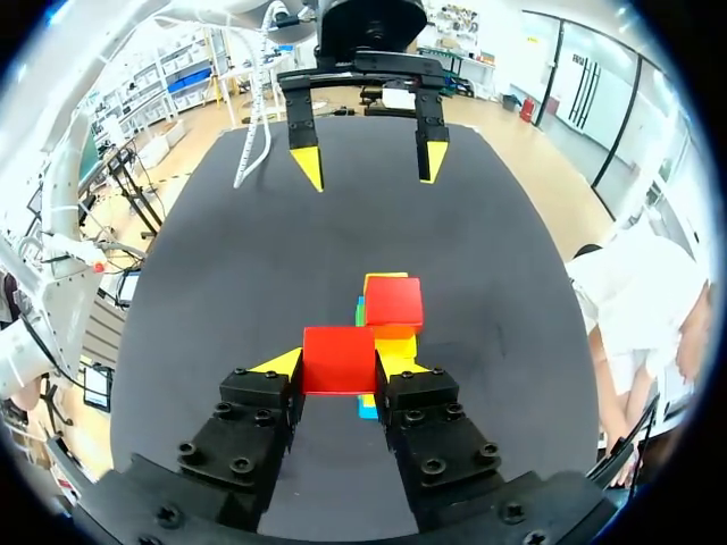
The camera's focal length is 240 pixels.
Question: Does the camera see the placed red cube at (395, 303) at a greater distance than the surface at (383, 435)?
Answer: No.

